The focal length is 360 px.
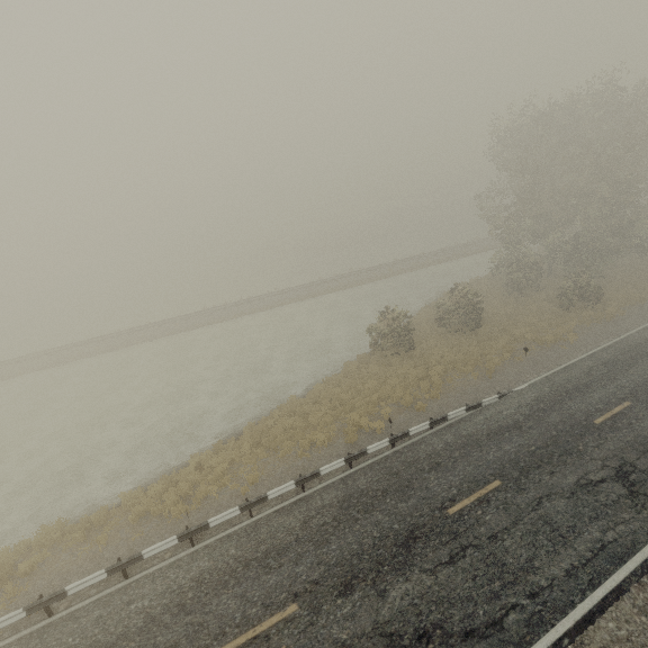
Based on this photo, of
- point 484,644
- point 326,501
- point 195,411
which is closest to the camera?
point 484,644

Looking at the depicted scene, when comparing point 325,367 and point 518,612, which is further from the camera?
point 325,367

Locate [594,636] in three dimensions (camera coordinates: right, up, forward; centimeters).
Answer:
(606, -697, 807)

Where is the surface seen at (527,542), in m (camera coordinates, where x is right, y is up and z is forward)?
(5.70, -6.12, 10.09)

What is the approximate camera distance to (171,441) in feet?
64.4

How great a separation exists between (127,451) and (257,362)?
1041cm

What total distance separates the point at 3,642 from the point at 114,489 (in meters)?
6.28

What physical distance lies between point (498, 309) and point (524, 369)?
9.58 metres

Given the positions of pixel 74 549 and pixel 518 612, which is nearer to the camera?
pixel 518 612

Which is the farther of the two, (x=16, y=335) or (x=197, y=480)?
(x=16, y=335)

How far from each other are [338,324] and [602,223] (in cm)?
2282

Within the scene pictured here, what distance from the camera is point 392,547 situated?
10716 mm

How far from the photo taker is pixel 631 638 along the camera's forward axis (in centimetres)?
793

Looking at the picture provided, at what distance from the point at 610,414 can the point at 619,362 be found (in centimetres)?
492

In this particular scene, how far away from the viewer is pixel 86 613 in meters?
10.8

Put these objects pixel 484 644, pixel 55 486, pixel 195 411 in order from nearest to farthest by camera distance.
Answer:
1. pixel 484 644
2. pixel 55 486
3. pixel 195 411

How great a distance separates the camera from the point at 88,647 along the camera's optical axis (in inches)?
388

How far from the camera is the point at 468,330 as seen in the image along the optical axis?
80.8ft

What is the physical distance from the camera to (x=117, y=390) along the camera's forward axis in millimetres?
27979

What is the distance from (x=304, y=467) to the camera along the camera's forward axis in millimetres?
15090
